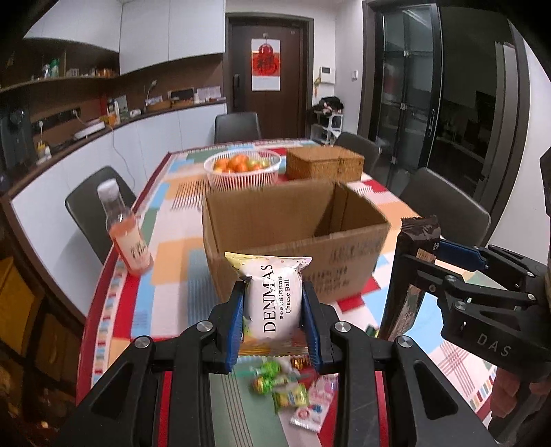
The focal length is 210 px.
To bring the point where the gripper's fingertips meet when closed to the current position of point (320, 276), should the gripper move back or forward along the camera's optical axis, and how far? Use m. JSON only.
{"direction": "forward", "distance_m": 0.131}

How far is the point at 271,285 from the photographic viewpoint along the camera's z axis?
0.101m

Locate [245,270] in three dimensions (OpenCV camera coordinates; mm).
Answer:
(-14, 19, 109)

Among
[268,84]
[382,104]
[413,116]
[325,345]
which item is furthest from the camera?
[268,84]

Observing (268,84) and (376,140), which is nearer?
(376,140)

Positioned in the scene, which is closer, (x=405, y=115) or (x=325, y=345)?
(x=325, y=345)

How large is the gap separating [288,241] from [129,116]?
2.090 metres

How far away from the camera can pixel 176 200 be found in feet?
1.960

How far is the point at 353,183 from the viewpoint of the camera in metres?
0.691

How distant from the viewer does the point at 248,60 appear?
5.705 ft

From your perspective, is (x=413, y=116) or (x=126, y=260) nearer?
(x=126, y=260)

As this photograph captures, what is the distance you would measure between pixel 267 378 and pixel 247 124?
69.70 inches

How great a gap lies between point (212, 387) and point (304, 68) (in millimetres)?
2692

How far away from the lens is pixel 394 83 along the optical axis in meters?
1.237

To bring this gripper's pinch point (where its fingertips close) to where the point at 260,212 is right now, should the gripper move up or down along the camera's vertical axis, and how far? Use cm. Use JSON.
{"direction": "up", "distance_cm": 7.0}

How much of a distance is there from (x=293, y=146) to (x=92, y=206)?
1.002 meters

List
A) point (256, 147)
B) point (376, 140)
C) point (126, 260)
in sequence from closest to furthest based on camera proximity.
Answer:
point (126, 260) → point (256, 147) → point (376, 140)

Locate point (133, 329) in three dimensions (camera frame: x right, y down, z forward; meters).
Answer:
(-0.232, 0.159, 0.270)

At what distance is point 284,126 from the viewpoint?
2354 millimetres

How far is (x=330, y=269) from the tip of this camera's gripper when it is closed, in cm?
14.5

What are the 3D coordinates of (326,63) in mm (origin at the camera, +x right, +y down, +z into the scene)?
(611, -1936, 1766)

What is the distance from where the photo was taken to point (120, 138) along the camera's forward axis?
1198 millimetres

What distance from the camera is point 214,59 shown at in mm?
1527

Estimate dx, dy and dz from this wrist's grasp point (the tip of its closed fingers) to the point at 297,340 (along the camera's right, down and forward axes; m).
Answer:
(0.012, 0.018, -0.035)

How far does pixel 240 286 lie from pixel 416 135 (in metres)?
1.789

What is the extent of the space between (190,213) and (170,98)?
73.24 inches

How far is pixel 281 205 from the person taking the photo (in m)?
0.352
